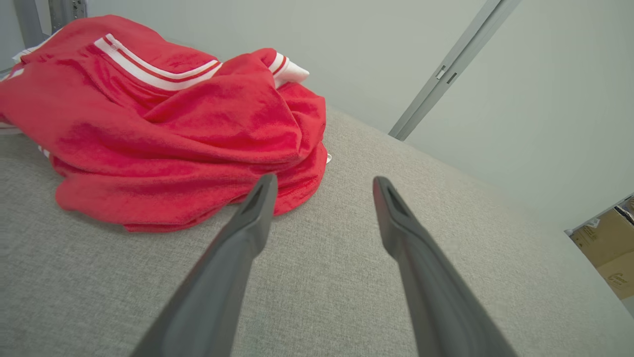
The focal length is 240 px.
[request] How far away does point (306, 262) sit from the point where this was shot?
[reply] The z-distance from the camera to point (306, 262) is 202 mm.
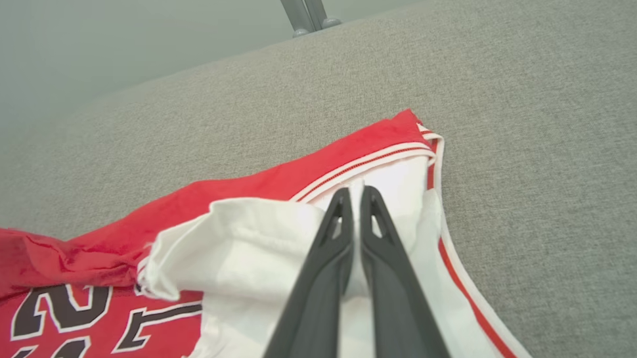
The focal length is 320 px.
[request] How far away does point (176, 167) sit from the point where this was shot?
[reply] The z-distance from the camera to point (176, 167) is 275 mm.
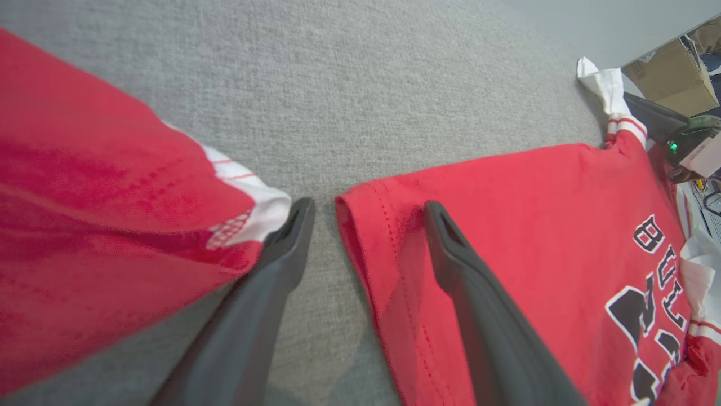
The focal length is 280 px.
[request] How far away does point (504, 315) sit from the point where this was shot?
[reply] The z-distance from the camera to point (504, 315) is 63 mm.
